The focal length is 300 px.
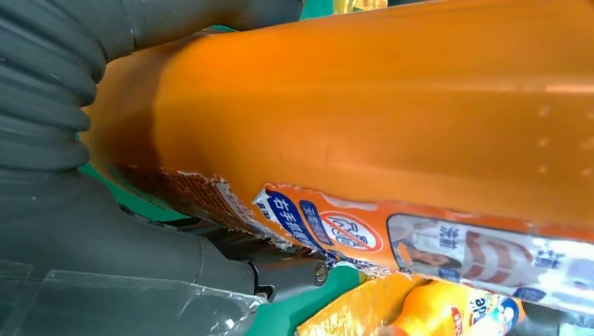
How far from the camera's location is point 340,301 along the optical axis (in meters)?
0.357

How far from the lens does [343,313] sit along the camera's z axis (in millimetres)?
366

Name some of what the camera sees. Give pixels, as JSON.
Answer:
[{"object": "torn label", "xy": [336, 228]}]
